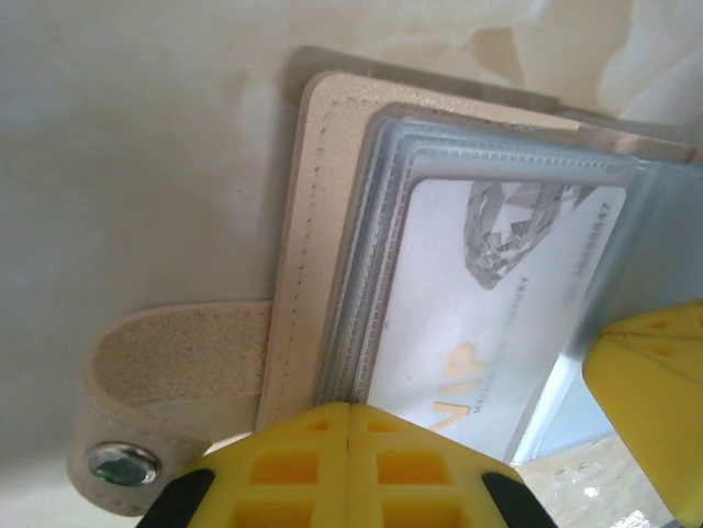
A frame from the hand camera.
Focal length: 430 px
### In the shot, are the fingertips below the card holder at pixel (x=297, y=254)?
yes

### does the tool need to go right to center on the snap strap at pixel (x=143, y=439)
no

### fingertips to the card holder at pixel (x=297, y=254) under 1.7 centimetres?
no

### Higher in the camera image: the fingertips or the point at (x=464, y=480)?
the fingertips

